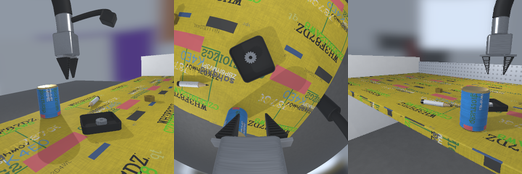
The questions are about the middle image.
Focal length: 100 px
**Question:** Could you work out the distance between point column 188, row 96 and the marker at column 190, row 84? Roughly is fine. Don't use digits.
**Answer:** Seven centimetres

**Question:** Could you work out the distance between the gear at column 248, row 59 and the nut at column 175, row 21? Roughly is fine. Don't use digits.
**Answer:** Twenty-eight centimetres

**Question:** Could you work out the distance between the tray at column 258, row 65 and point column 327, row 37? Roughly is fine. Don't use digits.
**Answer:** Twenty-five centimetres

